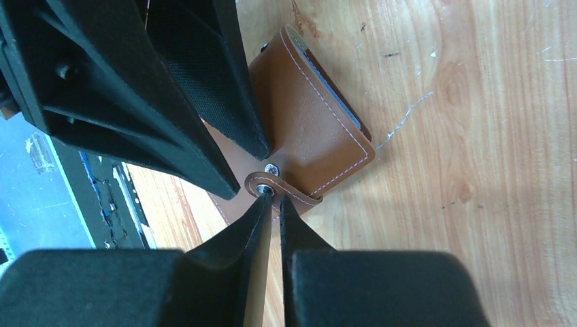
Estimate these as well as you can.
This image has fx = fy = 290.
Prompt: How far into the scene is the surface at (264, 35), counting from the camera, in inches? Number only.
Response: 6.3

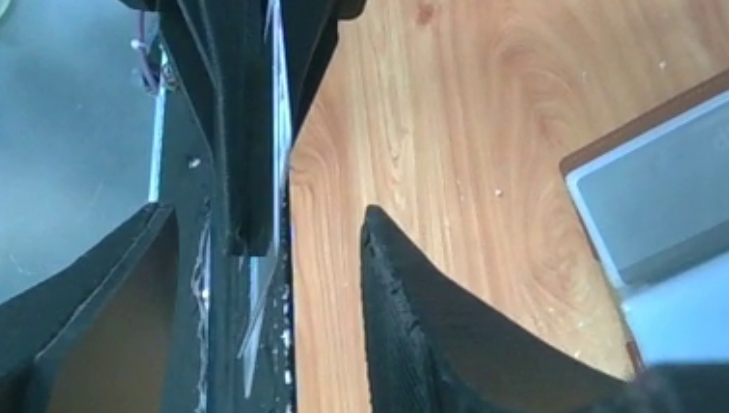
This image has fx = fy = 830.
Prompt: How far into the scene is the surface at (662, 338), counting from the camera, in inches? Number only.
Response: 13.9

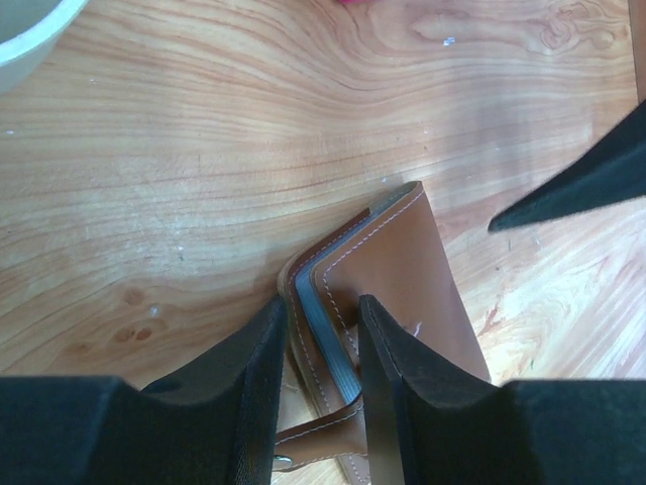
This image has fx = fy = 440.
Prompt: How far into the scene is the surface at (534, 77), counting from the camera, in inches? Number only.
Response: 10.3

